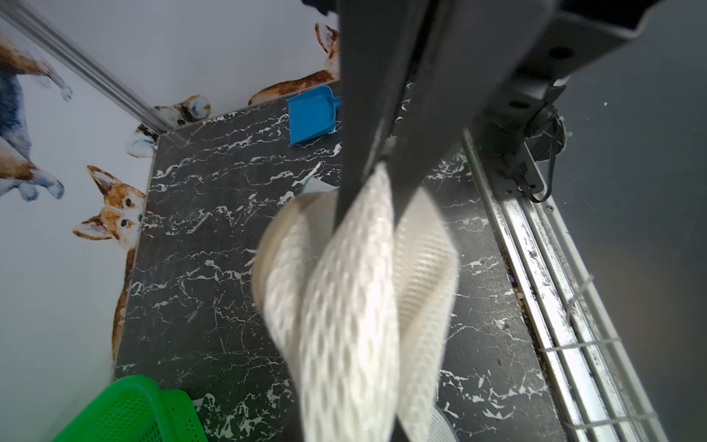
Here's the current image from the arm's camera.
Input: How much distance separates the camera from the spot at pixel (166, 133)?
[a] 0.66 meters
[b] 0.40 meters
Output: a
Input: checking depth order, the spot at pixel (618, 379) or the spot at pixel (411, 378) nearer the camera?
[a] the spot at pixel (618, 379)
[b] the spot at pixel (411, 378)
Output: b
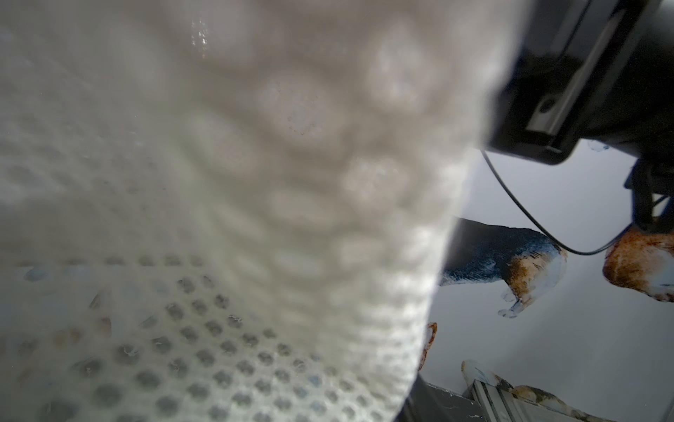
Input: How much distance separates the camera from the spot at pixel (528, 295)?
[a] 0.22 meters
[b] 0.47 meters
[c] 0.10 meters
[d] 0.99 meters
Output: b
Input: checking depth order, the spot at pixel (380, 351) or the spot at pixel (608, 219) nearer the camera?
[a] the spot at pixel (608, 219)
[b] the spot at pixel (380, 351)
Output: b
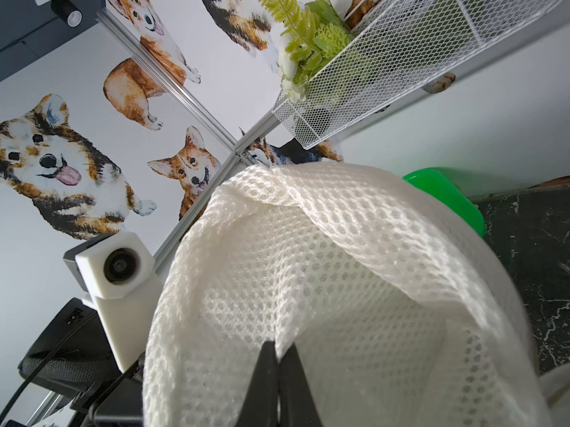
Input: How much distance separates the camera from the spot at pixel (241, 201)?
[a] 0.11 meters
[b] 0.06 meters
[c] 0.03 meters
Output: a
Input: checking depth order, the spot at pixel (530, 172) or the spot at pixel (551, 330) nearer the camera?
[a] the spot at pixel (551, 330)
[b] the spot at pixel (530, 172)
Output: a
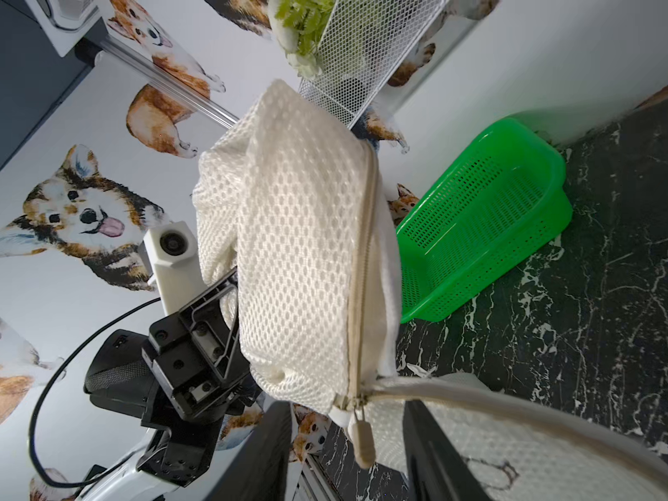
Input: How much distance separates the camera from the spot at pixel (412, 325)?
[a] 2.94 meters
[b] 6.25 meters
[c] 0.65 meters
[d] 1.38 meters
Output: c
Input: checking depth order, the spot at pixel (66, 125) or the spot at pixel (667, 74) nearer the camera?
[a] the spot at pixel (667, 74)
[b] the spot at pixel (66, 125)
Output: a
